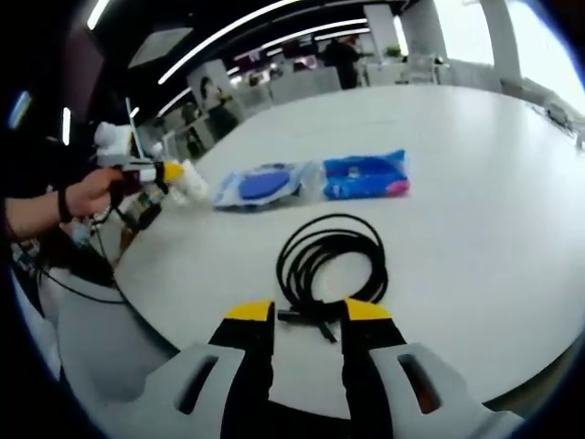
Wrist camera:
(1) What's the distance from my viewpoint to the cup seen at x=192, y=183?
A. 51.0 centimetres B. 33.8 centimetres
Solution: B
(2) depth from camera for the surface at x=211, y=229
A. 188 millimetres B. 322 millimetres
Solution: B
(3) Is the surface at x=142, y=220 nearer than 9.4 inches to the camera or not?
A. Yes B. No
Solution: B
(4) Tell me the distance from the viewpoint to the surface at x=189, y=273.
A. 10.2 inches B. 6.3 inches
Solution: A
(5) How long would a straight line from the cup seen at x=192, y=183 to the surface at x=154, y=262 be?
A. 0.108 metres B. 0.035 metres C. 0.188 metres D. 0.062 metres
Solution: C
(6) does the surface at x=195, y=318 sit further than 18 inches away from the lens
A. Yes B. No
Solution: B
